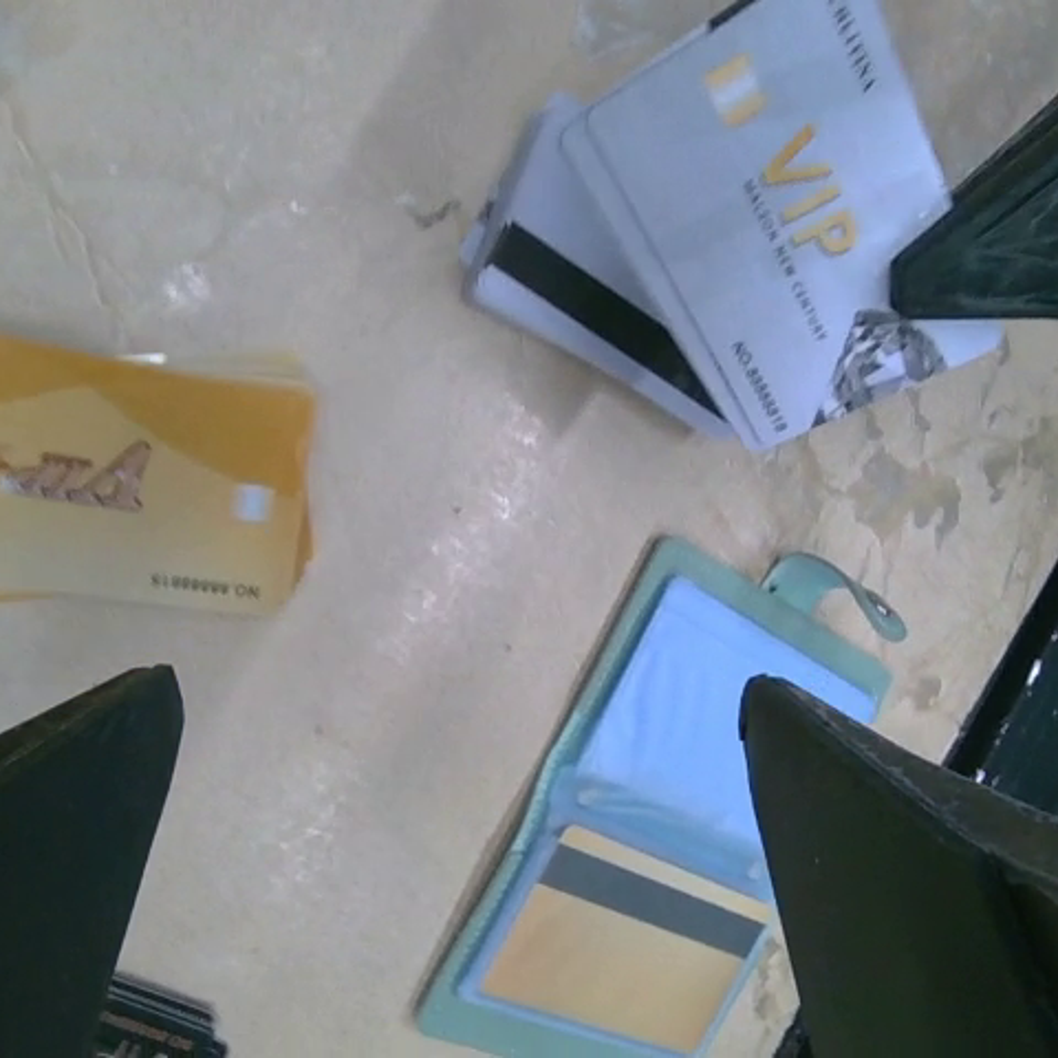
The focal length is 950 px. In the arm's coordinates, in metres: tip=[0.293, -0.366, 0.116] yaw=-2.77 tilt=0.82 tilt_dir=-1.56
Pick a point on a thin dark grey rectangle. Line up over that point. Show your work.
Thin dark grey rectangle: at (580, 876)
Where the gripper would land: (328, 597)
Gap right in the image ≈ 0.070 m
Gap up in the image ≈ -0.083 m
Image right, in the arm's axes = (cos(yaw), sin(yaw)) = (cos(-2.77), sin(-2.77)) = (-0.932, -0.363)
Image up, in the arm's axes = (-sin(yaw), cos(yaw)) = (0.363, -0.932)
Move = gap right * image right + gap up * image up = 0.070 * (-0.932, -0.363) + (-0.083) * (0.363, -0.932) = (-0.095, 0.052) m
Target = tip + move = (0.293, -0.366) + (-0.095, 0.052) = (0.198, -0.314) m
Distance to move = sqrt((-0.095)^2 + 0.052^2) = 0.108 m
Lined up to begin with (within 0.02 m)? 0.108 >= 0.02, so no
